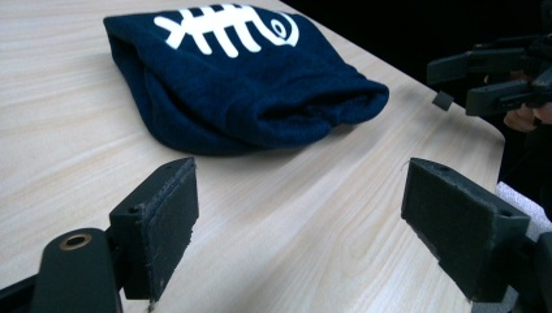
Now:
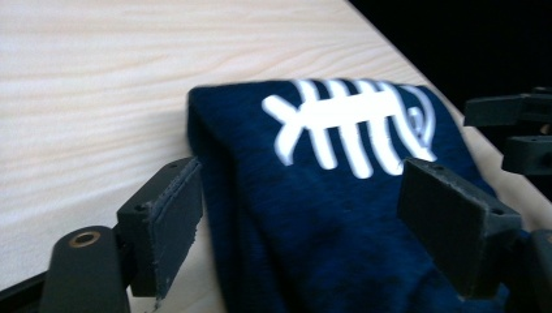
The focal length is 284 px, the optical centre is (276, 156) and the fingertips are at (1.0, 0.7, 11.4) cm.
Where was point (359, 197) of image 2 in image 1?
[231, 66]
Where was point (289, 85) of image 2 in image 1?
[172, 11]
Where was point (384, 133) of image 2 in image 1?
[246, 32]
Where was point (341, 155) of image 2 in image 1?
[216, 46]
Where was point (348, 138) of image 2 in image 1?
[219, 37]
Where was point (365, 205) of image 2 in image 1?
[235, 70]
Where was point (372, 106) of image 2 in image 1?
[234, 16]
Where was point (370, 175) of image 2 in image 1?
[237, 54]
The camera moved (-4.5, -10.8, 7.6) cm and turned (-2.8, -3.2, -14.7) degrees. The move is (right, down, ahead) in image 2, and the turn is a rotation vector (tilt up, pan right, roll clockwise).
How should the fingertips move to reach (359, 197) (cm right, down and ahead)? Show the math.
Match in image 1: (231, 66)
Lens distortion: small
With the camera's turn undone = (231, 66) rotated by (2.8, 3.2, 14.7) degrees = (273, 44)
Shift in y = 44 - 197 = -153 px
Pixels from centre = 44 - 156 = -112 px
Depth = (focal length * move down - pixels from centre * move ahead) / shift = (284 * (-10.8) - (-112) * 7.6) / (-153) = (-3067.2 - (-851.2)) / (-153) = -2216 / (-153) = 14.5 cm
Right of the camera = (x - centre x) * depth / focal length = (359 - 276) * 14.5 / 284 = 4.2 cm
Down from the camera = (y - centre y) * depth / focal length = (197 - 156) * 14.5 / 284 = 2.1 cm
From the fingertips = (right, down, depth) - fingertips = (4.2, 2.1, 14.5) - (1.0, 0.7, 11.4) = (3.2, 1.4, 3.1) cm
Would closing now pinch that exact spot? no
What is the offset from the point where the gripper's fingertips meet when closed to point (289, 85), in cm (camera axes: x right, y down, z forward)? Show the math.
Match in image 1: (172, 11)
Lens distortion: small
With the camera's turn undone = (172, 11) rotated by (2.8, 3.2, 14.7) degrees = (229, -25)
Shift in y = -25 - 85 = -110 px
Pixels from centre = -25 - 156 = -181 px
Depth = (focal length * move down - pixels from centre * move ahead) / shift = (284 * (-10.8) - (-181) * 7.6) / (-110) = (-3067.2 - (-1375.6)) / (-110) = -1691.6 / (-110) = 15.4 cm
Right of the camera = (x - centre x) * depth / focal length = (289 - 276) * 15.4 / 284 = 0.7 cm
Down from the camera = (y - centre y) * depth / focal length = (85 - 156) * 15.4 / 284 = -3.9 cm
From the fingertips = (right, down, depth) - fingertips = (0.7, -3.9, 15.4) - (1.0, 0.7, 11.4) = (-0.3, -4.6, 4.0) cm
Would closing now pinch that exact spot? no
